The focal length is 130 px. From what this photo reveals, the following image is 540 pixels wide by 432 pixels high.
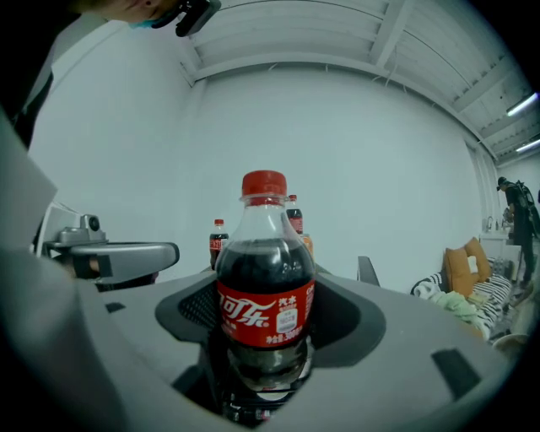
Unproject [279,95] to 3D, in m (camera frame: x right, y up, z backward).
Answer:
(0.094, 0.968, -0.834)

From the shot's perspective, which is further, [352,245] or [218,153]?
[218,153]

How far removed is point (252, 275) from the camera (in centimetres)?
5.4

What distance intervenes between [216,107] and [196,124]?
0.232 m

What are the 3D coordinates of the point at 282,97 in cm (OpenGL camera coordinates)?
(11.3, 94.2, -82.9)

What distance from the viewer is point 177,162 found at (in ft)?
2.815

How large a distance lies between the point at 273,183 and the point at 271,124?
96.7 cm

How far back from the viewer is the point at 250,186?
7.1 centimetres

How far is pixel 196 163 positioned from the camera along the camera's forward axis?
841 millimetres

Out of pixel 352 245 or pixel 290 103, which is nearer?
pixel 352 245

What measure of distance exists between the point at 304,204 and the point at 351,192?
1.047ft

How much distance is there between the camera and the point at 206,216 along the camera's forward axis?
2.604ft

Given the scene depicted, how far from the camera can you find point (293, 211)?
41.5 cm

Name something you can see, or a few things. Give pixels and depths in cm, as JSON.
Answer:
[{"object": "cola bottle", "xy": [263, 295], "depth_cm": 5.2}]

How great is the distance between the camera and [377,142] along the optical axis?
28.23 inches

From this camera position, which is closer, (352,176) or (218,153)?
(352,176)

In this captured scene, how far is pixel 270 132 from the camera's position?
806 mm

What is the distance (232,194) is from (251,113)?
66.3cm
